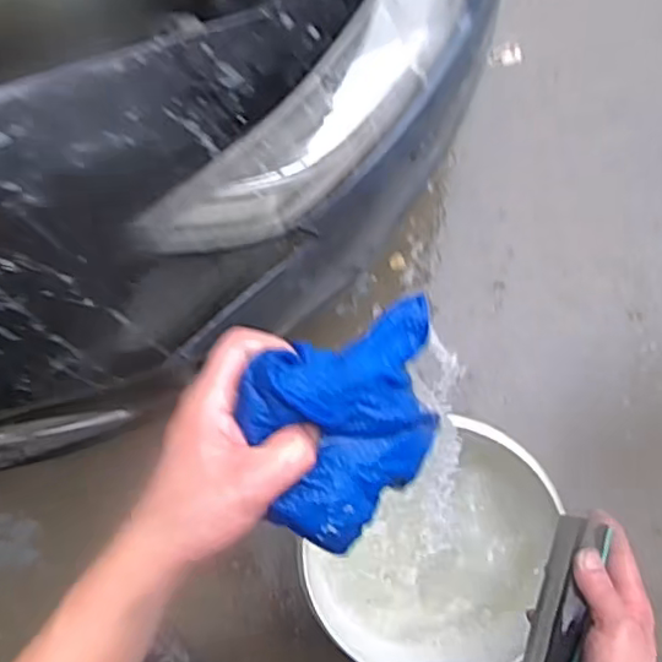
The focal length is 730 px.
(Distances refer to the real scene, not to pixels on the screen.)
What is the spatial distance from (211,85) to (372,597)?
682 millimetres

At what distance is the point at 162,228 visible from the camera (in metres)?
0.562

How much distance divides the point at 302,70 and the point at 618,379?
0.871m

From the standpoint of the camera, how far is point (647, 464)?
3.903ft

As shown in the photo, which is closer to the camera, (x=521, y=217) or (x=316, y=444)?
(x=316, y=444)

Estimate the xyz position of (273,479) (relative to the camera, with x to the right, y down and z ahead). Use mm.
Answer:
(-30, 77, 368)

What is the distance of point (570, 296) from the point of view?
1.232 m

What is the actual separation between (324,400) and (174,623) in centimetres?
93.7

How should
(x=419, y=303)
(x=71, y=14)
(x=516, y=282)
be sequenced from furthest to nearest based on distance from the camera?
(x=516, y=282)
(x=71, y=14)
(x=419, y=303)

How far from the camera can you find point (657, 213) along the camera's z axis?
1234mm

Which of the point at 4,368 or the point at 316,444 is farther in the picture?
the point at 4,368

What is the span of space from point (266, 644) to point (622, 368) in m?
0.750

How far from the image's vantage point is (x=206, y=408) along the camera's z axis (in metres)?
0.380

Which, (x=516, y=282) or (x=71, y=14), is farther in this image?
(x=516, y=282)

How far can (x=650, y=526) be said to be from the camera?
1.178 m

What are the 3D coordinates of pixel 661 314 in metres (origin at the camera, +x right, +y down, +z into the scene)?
(0.539, -0.023, 1.215)

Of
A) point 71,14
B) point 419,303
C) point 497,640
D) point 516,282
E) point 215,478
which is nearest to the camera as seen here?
point 215,478

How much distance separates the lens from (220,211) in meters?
0.583

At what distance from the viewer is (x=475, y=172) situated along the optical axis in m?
1.265

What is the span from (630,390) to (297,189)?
807 millimetres

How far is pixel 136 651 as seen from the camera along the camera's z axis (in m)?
0.356

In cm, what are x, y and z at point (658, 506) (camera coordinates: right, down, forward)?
(53.0, 28.8, 117.5)

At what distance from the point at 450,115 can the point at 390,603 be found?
60.1 cm
